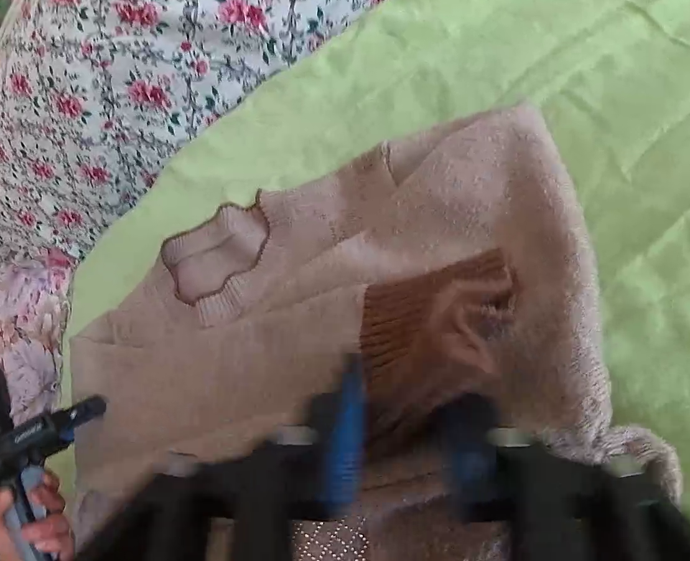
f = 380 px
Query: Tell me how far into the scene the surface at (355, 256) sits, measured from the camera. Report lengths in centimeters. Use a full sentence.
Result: The distance from the camera to the surface at (355, 256) comes out to 19.9 cm.
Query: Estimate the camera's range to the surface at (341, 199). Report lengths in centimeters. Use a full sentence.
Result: The range from the camera to the surface at (341, 199) is 24.6 cm.
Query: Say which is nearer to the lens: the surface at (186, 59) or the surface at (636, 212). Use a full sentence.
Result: In this photo, of the surface at (186, 59) and the surface at (636, 212), the one closer to the camera is the surface at (636, 212).
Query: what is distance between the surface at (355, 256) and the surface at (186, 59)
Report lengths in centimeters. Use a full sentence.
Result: Between the surface at (355, 256) and the surface at (186, 59), the distance is 32.5 cm.
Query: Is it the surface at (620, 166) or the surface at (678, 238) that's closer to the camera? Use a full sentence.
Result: From the camera's viewpoint, the closer of the surface at (620, 166) and the surface at (678, 238) is the surface at (678, 238).
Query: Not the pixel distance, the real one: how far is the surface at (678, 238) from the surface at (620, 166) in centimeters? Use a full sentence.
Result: Taking depth into account, the surface at (678, 238) and the surface at (620, 166) are 4.6 cm apart.
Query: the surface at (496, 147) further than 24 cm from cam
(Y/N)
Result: N
